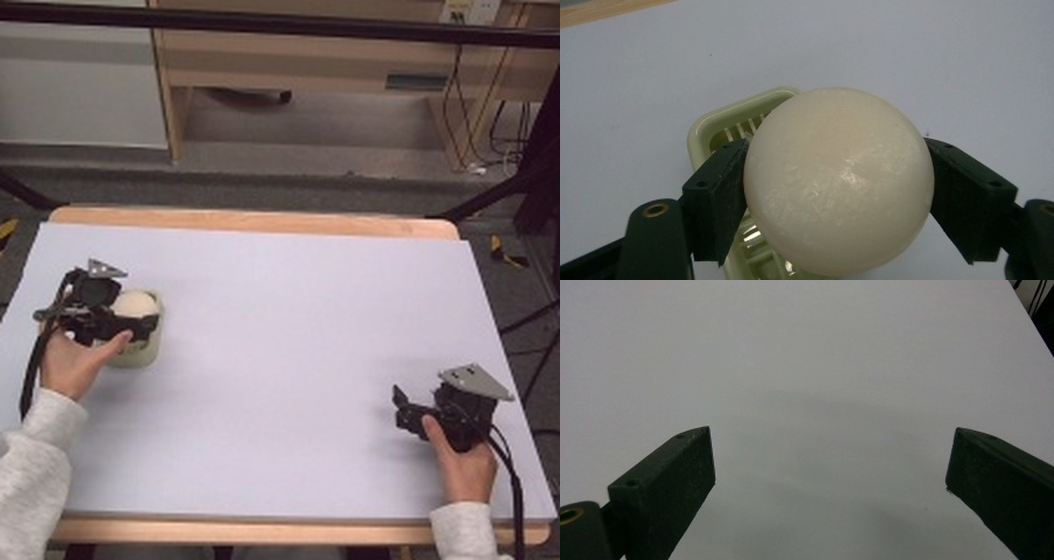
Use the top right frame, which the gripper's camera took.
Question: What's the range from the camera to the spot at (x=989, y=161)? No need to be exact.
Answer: 19cm

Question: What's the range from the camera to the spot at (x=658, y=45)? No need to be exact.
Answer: 24cm

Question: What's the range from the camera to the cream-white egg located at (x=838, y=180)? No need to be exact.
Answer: 7cm

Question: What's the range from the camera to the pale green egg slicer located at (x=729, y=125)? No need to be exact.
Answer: 17cm

